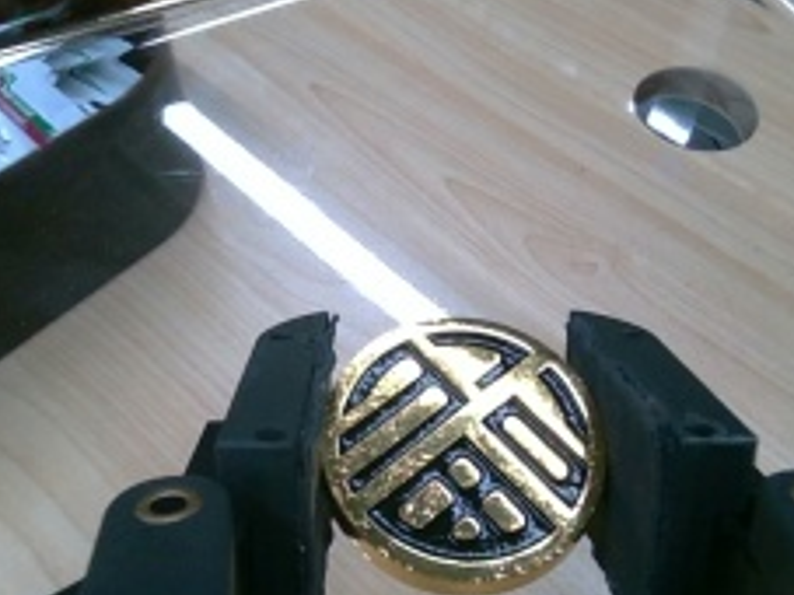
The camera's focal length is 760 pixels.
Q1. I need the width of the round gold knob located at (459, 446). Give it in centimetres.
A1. 3

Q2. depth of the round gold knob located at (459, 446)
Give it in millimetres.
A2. 87

